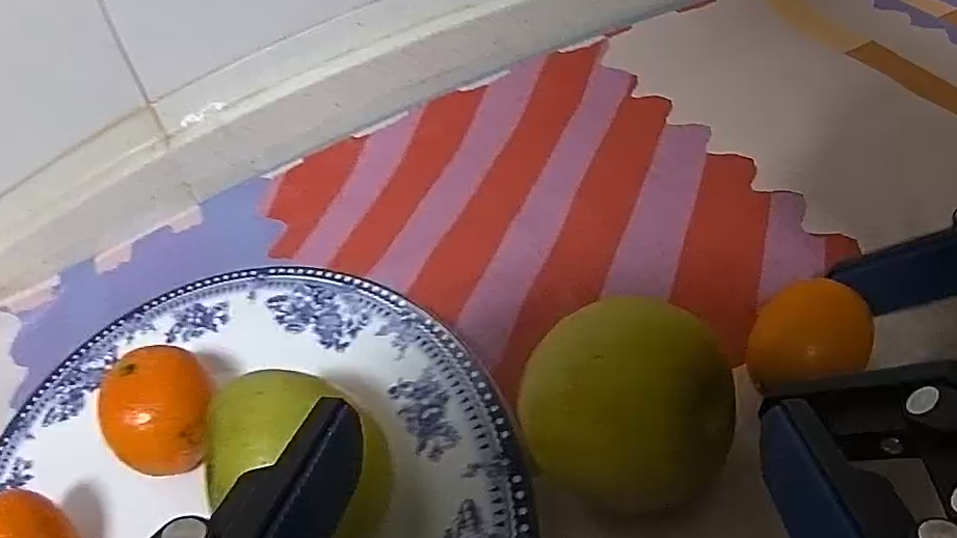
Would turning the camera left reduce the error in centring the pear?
no
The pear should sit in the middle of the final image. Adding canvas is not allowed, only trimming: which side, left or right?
left
